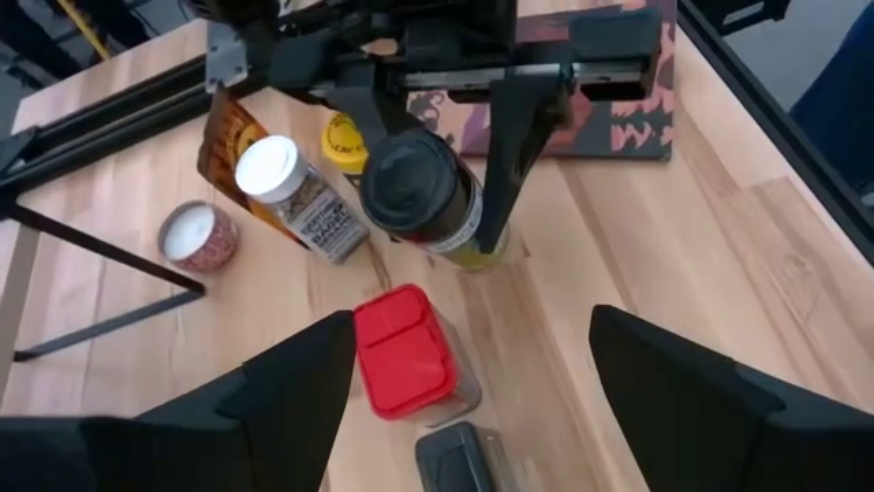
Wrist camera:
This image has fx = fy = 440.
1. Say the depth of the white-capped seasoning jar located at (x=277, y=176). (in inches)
roughly 11 in
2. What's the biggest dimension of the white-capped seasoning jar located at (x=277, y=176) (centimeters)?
roughly 11 cm
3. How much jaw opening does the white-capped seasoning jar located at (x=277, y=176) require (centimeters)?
roughly 4 cm
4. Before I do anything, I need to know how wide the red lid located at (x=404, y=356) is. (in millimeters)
roughly 47 mm
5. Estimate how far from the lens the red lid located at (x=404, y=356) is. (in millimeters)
roughly 230 mm
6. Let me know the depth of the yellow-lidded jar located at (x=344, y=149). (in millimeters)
roughly 265 mm
